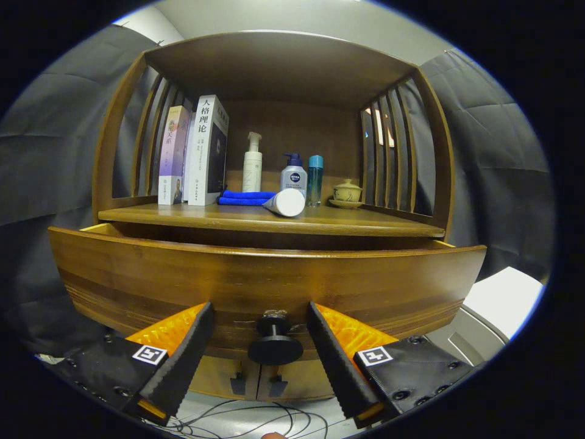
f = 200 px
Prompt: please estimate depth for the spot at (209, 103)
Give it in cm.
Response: Around 30.9 cm

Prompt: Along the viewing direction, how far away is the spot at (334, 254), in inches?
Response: Around 5.6 in

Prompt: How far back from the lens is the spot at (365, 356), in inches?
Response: Around 2.6 in

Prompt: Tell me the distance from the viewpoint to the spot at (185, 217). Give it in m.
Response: Around 0.215 m

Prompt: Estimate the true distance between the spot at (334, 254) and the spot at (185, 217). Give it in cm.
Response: Around 17.7 cm

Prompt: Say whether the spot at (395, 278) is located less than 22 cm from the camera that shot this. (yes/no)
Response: Yes

